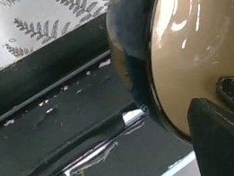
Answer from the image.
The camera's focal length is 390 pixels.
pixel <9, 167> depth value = 30cm.
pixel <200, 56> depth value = 23cm.
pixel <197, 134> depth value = 14cm.
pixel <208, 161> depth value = 13cm.
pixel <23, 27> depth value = 28cm.
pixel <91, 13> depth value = 30cm.
